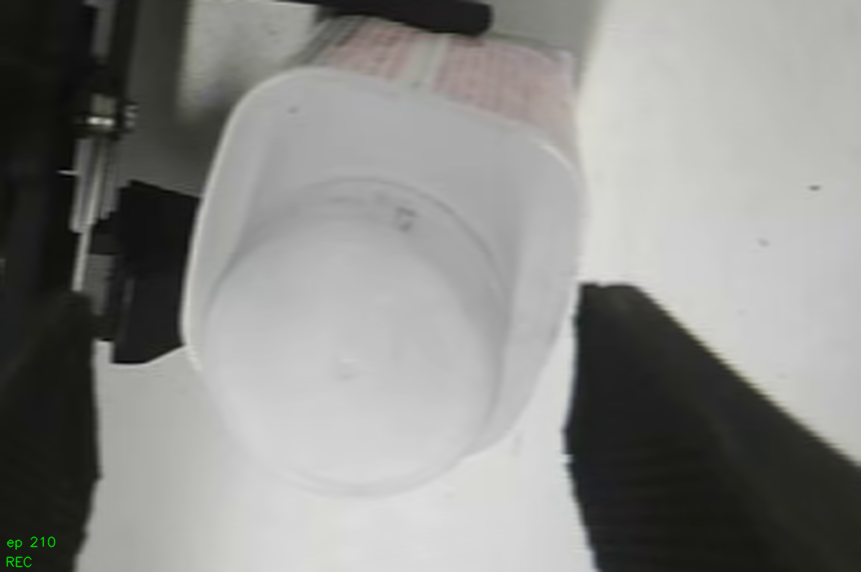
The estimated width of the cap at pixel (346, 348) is 1.4 inches.
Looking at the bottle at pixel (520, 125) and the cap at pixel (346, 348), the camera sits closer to the cap.
